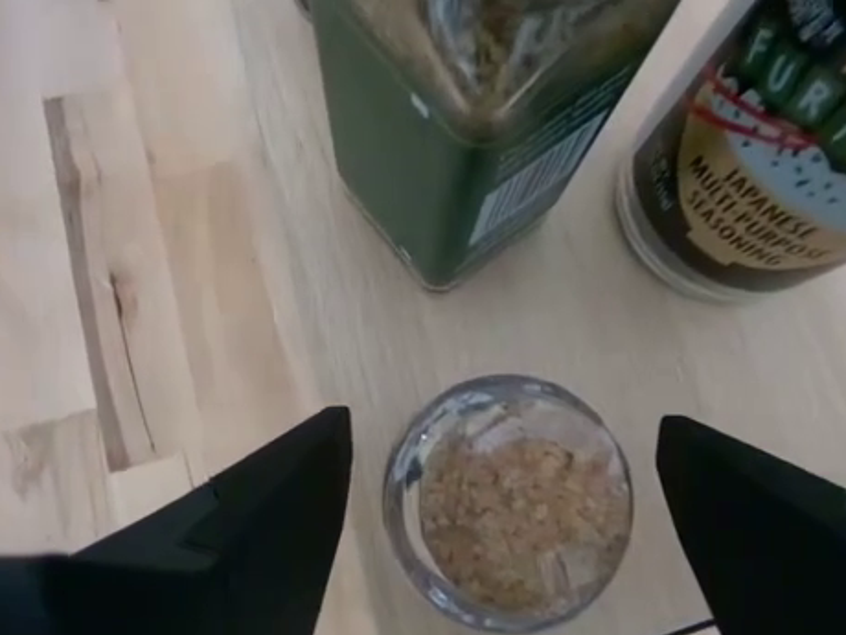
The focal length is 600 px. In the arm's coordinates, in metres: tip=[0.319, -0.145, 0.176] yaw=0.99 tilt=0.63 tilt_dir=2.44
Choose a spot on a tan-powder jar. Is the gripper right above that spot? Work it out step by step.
Tan-powder jar: pixel (506, 501)
Spot straight below the gripper: (510, 437)
Gap right in the picture ≈ -0.005 m
Gap up in the picture ≈ -0.011 m
Picture right, in the arm's axes = (cos(yaw), sin(yaw)) = (cos(0.99), sin(0.99)) = (0.549, 0.836)
Picture up, in the arm's axes = (-sin(yaw), cos(yaw)) = (-0.836, 0.549)
Move = gap right × picture right + gap up × picture up = -0.005 × (0.549, 0.836) + (-0.011) × (-0.836, 0.549) = (0.006, -0.010) m
Goal = tip + move = (0.319, -0.145) + (0.006, -0.010) = (0.325, -0.155) m
Length of the move = √(0.006² + (-0.010)²) = 0.012 m
Lined up (within 0.02 m)? 0.012 < 0.02, so yes
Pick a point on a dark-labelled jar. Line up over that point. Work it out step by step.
Dark-labelled jar: pixel (800, 129)
Spot straight below the gripper: (510, 437)
Gap right in the picture ≈ 0.043 m
Gap up in the picture ≈ 0.046 m
Picture right, in the arm's axes = (cos(yaw), sin(yaw)) = (cos(0.99), sin(0.99)) = (0.549, 0.836)
Picture up, in the arm's axes = (-sin(yaw), cos(yaw)) = (-0.836, 0.549)
Move = gap right × picture right + gap up × picture up = 0.043 × (0.549, 0.836) + 0.046 × (-0.836, 0.549) = (-0.015, 0.061) m
Goal = tip + move = (0.319, -0.145) + (-0.015, 0.061) = (0.304, -0.084) m
Length of the move = √((-0.015)² + 0.061²) = 0.063 m
Lined up to begin with (within 0.02 m)? 0.063 ≥ 0.02, so no
